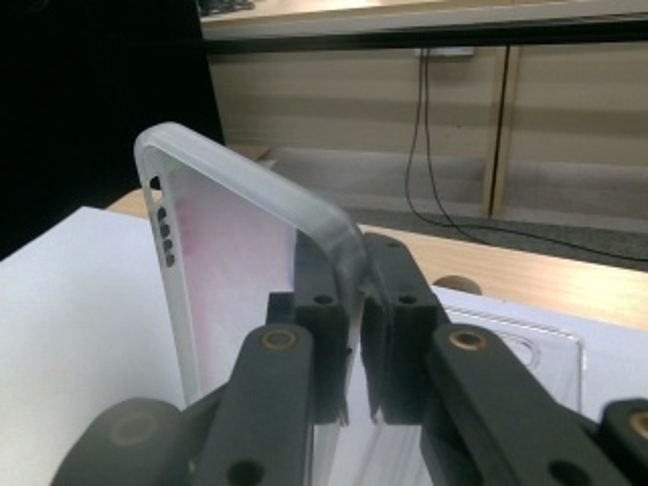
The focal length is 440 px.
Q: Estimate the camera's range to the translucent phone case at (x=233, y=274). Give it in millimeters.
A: 170 millimeters
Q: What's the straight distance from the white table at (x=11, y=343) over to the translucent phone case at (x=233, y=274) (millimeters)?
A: 399 millimeters
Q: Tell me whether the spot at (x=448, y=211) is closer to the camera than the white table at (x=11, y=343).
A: No
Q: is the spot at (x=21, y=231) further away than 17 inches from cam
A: Yes
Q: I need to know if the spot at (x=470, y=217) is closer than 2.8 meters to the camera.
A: Yes
